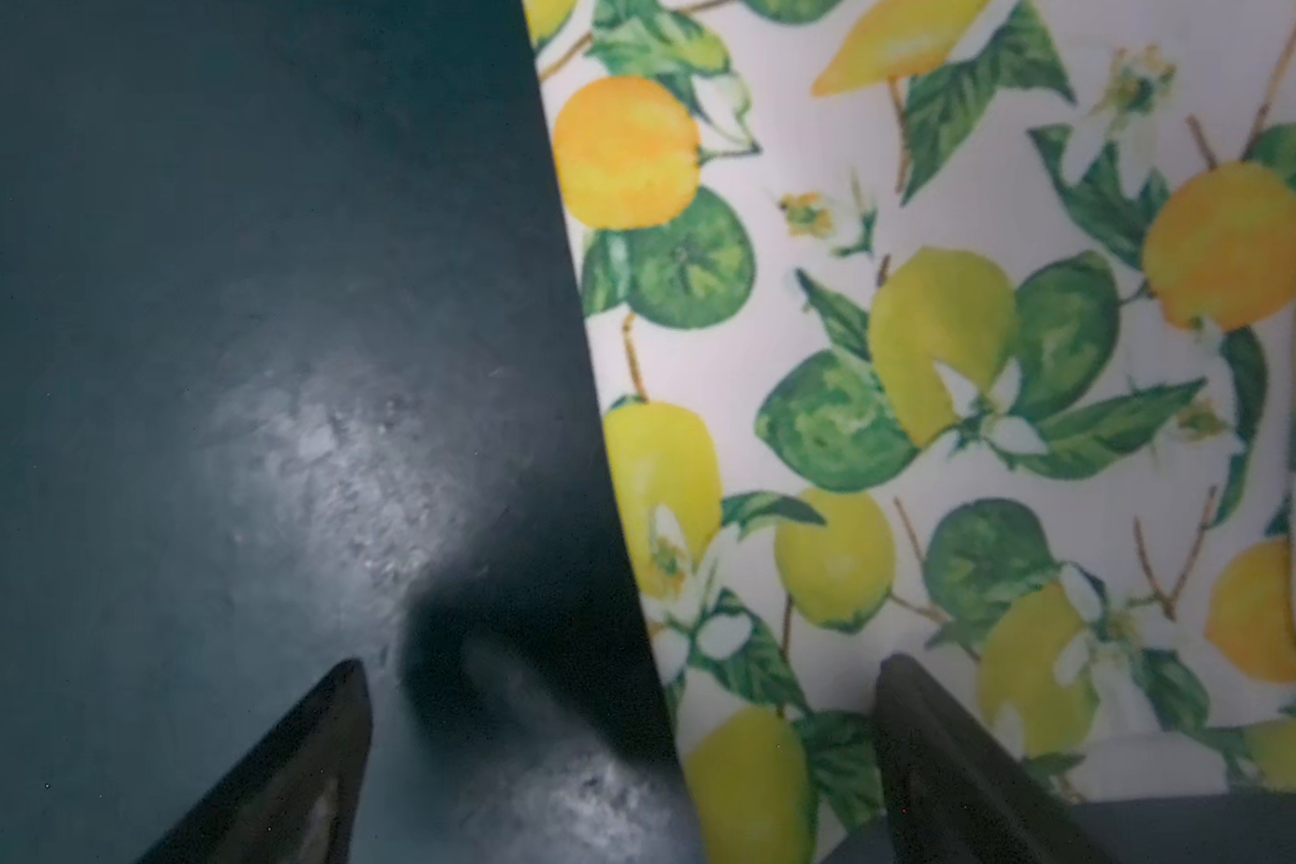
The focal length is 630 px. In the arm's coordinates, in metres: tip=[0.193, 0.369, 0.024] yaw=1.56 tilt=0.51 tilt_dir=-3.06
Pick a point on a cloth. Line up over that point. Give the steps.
Cloth: pixel (1007, 281)
Going straight down, the gripper lands at: (612, 662)
Offset right in the image ≈ 0.059 m
Offset up in the image ≈ 0.059 m
Image right, in the arm's axes = (cos(yaw), sin(yaw)) = (cos(1.56), sin(1.56)) = (0.011, 1.000)
Image up, in the arm's axes = (-sin(yaw), cos(yaw)) = (-1.000, 0.011)
Move = offset right × image right + offset up × image up = 0.059 × (0.011, 1.000) + 0.059 × (-1.000, 0.011) = (-0.058, 0.060) m
Goal = tip + move = (0.193, 0.369) + (-0.058, 0.060) = (0.135, 0.429) m
Length of the move = √((-0.058)² + 0.060²) = 0.083 m
Already lined up (within 0.02 m)? 0.083 ≥ 0.02, so no
